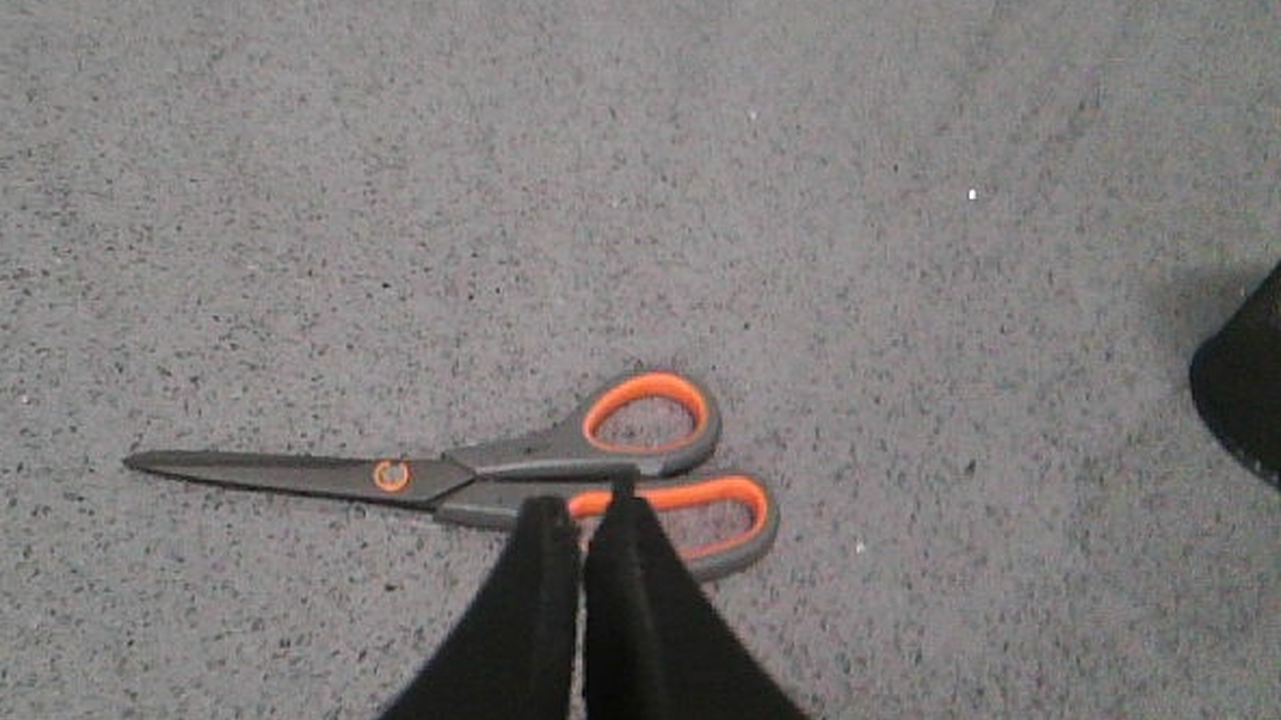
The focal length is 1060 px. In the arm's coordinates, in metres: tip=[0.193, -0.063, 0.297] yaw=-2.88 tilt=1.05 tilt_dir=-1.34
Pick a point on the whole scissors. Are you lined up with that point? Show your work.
Whole scissors: pixel (524, 472)
Where the gripper would land if it went straight down: below the picture
Offset right in the picture ≈ -0.003 m
Offset up in the picture ≈ 0.114 m
Picture right, in the arm's axes = (cos(yaw), sin(yaw)) = (cos(-2.88), sin(-2.88)) = (-0.966, -0.259)
Picture up, in the arm's axes = (-sin(yaw), cos(yaw)) = (0.259, -0.966)
Move = offset right · picture right + offset up · picture up = -0.003 · (-0.966, -0.259) + 0.114 · (0.259, -0.966) = (0.032, -0.109) m
Goal = tip + move = (0.193, -0.063) + (0.032, -0.109) = (0.225, -0.172) m
Length of the move = √(0.032² + (-0.109)²) = 0.114 m
Lined up (within 0.02 m)? 0.114 ≥ 0.02, so no
